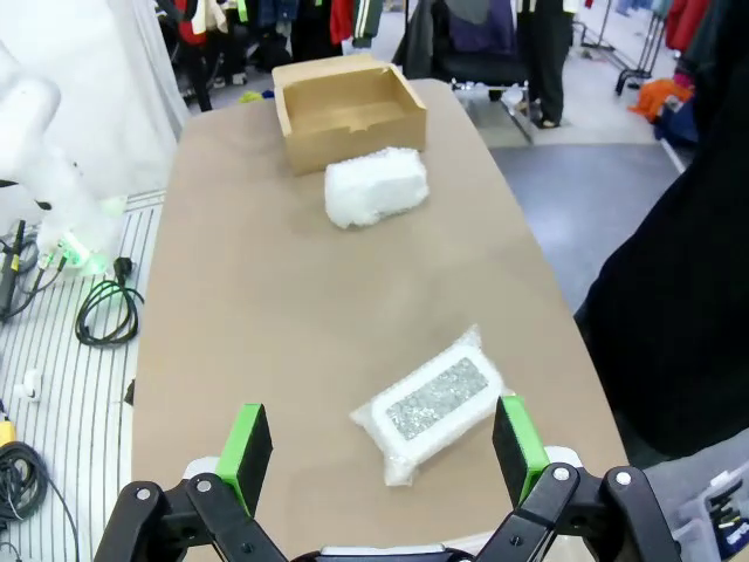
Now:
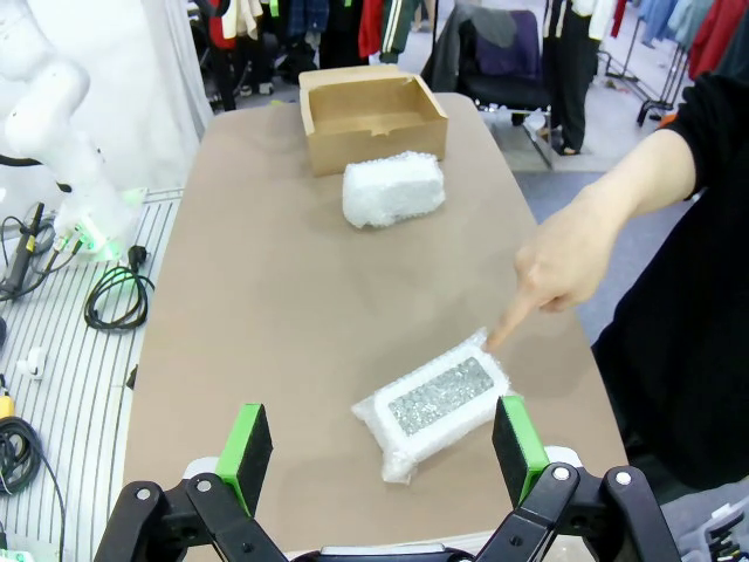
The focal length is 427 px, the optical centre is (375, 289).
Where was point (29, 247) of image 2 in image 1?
[14, 267]
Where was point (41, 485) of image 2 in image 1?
[50, 507]
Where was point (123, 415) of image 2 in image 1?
[124, 431]
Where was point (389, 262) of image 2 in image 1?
[376, 262]
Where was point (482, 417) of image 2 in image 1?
[479, 416]
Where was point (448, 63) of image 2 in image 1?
[422, 44]
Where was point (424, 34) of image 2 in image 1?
[396, 13]
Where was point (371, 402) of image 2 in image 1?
[369, 409]
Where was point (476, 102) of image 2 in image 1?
[453, 81]
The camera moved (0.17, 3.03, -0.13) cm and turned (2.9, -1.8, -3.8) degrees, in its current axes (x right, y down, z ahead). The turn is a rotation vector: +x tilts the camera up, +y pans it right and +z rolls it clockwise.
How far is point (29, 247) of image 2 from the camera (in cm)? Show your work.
Match in image 1: (14, 267)
Lens distortion: too large to triangulate
Depth by eye ≈ 76.1 cm
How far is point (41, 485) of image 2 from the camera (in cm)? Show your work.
Match in image 1: (50, 507)
Lens distortion: too large to triangulate
Depth by eye ≈ 50.1 cm
